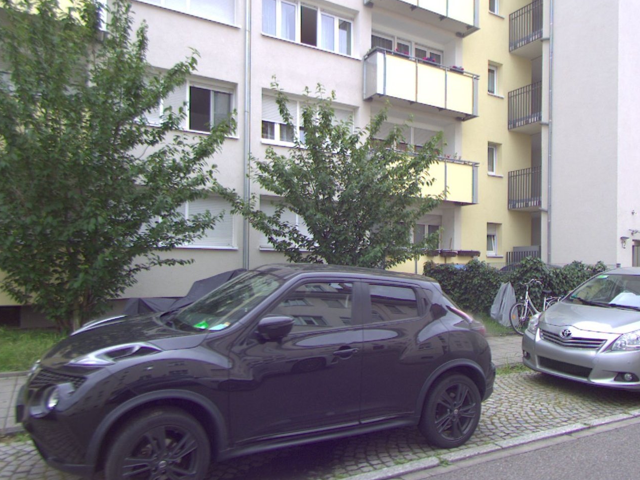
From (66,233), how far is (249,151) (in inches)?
226

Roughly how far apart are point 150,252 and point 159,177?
4.11m

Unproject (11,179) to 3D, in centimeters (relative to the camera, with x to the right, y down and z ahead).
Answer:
(-453, -85, 756)

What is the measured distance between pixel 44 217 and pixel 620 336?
8143 millimetres

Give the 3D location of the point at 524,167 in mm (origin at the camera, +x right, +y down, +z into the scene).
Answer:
(7132, -2426, 17049)

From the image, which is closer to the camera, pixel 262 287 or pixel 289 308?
pixel 262 287

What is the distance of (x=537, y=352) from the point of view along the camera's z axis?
645 cm

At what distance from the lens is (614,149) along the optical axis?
14.2 m

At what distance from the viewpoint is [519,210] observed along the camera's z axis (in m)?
18.1

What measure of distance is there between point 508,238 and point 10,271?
50.0 ft

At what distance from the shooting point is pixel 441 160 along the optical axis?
15258 millimetres

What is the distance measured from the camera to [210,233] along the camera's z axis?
12958 mm

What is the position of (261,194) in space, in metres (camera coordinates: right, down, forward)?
(-1.59, -1.19, 13.65)

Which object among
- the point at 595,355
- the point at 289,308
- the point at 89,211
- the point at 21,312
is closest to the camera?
the point at 289,308

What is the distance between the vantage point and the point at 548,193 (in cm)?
1599

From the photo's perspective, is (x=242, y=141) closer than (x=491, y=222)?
Yes

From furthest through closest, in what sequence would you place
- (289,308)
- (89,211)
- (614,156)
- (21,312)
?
(614,156) → (21,312) → (89,211) → (289,308)

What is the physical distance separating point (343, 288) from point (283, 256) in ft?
31.0

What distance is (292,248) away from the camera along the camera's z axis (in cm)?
1132

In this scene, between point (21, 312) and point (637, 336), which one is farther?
point (21, 312)

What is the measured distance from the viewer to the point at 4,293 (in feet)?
32.4

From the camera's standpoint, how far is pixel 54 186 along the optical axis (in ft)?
25.1

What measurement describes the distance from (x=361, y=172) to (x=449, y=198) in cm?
758
